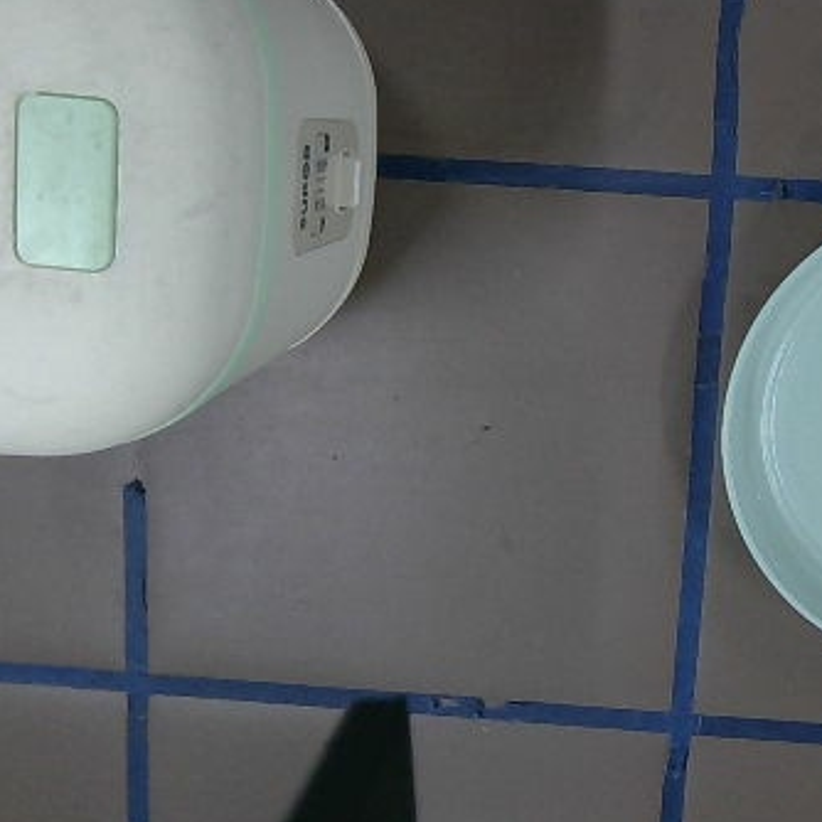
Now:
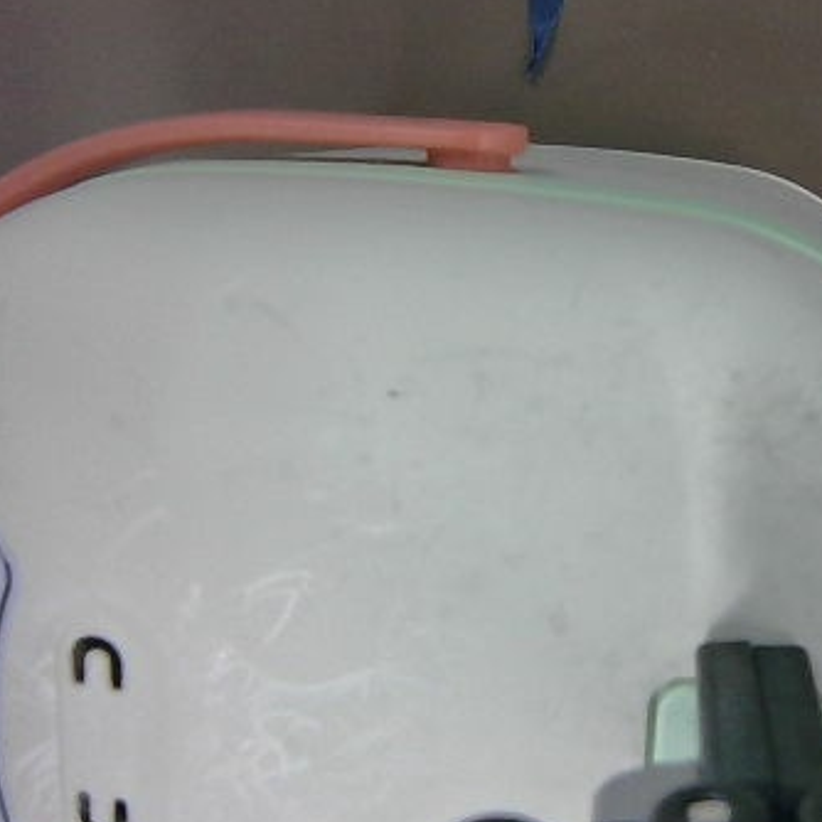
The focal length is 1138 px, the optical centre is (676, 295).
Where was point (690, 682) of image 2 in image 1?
[36, 92]
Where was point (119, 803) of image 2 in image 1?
out of view
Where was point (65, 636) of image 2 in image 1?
out of view
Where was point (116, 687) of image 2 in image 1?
out of view
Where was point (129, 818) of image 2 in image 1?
out of view
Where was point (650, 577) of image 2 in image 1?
[12, 31]
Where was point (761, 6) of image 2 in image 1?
out of view
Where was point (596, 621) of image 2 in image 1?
out of view
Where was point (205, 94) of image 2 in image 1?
out of view
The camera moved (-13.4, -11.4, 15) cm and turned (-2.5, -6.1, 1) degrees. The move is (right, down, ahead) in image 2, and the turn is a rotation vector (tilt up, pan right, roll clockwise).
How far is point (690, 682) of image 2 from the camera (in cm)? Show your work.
Match in image 1: (36, 92)
Lens distortion: small
Corrected for the turn = (36, 92) rotated by (2.5, 6.1, -1) degrees = (179, 62)
Disparity in y = 62 - 682 = -620 px
Pixels from centre = 62 - 295 = -233 px
Depth = (focal length × move down - pixels from centre × move ahead) / disparity = (1138 × (-11.4) - (-233) × 15) / (-620) = (-12973.2 - (-3495)) / (-620) = -9478.2 / (-620) = 15.3 cm
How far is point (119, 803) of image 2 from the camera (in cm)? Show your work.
Match in image 1: out of view, so can't triangulate
Depth ≈ 16.8 cm
